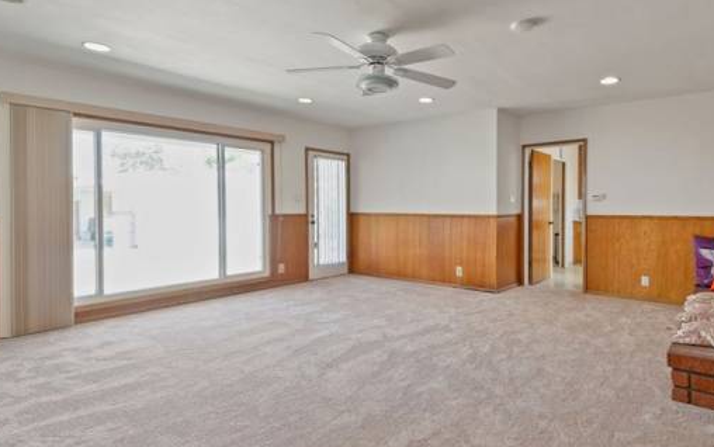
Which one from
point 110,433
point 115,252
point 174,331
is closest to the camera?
point 110,433

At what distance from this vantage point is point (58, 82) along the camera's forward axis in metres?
4.89

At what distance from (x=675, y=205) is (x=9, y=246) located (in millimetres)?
6598

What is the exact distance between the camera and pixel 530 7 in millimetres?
2975

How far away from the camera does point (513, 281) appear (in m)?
6.21

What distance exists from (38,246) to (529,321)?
4.56m

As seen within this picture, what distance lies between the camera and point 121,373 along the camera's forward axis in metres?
3.35

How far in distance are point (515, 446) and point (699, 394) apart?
116 centimetres

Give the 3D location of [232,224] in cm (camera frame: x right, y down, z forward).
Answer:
(-155, 4, 646)

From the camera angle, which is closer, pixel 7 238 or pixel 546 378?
pixel 546 378

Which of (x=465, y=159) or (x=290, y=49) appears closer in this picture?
(x=290, y=49)

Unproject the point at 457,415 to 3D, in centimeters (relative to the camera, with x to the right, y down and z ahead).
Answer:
(54, 101, 234)

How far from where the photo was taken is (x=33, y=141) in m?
4.69

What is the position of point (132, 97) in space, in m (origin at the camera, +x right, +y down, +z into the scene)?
(-2.24, -1.27, 5.38)

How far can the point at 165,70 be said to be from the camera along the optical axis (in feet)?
15.9

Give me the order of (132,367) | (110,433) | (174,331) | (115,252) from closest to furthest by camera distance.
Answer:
(110,433), (132,367), (174,331), (115,252)

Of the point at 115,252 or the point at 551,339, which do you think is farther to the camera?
the point at 115,252

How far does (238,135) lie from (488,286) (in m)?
3.73

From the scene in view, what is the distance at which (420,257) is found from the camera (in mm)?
6816

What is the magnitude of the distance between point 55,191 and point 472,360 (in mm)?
4091

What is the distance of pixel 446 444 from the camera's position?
2037 millimetres

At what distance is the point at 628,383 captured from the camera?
101 inches

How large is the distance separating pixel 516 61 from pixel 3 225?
4.66 metres
